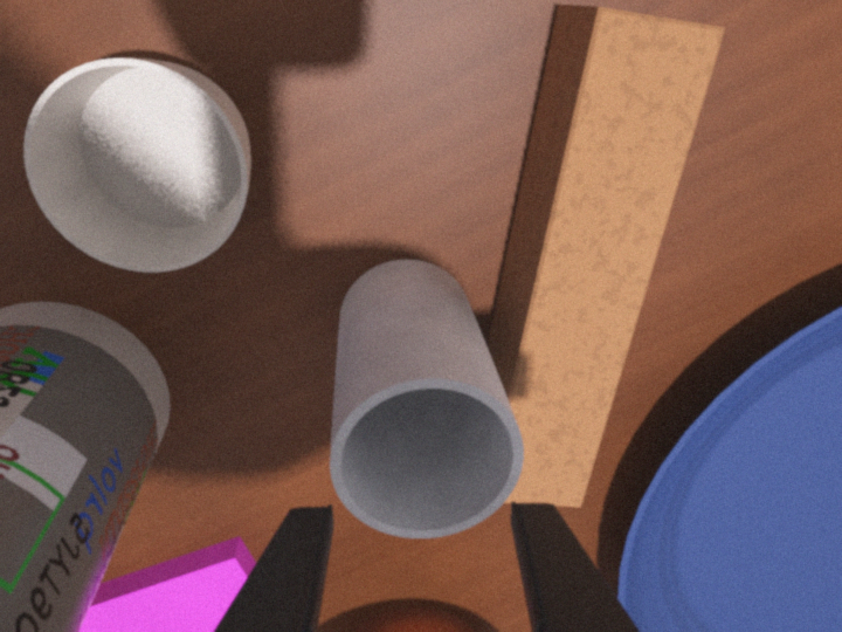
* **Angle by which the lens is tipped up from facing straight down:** 25°
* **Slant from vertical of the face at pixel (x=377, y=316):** 1°
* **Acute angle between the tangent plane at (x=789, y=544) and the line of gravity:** 90°
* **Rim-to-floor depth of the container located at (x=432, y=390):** 6.4 centimetres
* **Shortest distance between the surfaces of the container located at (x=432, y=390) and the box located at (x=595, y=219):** 0.6 centimetres
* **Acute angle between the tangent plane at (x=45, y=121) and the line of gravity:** 4°
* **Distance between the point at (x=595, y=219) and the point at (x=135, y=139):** 11.3 centimetres
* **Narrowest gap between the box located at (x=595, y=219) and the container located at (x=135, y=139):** 6.9 centimetres
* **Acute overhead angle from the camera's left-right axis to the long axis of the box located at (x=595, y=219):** 82°
